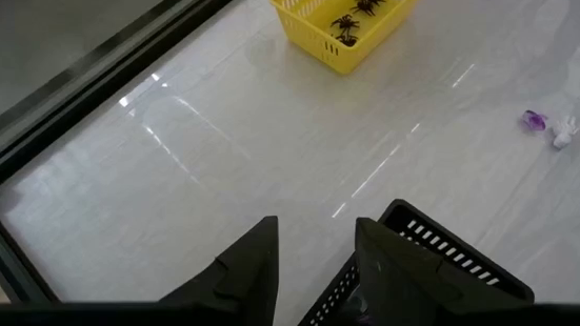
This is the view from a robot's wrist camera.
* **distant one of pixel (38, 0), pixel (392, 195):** pixel (38, 0)
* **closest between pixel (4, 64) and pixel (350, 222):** pixel (350, 222)
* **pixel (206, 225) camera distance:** 31.8 centimeters
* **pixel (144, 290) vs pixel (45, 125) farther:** pixel (45, 125)
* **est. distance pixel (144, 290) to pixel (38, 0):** 183.6 centimeters
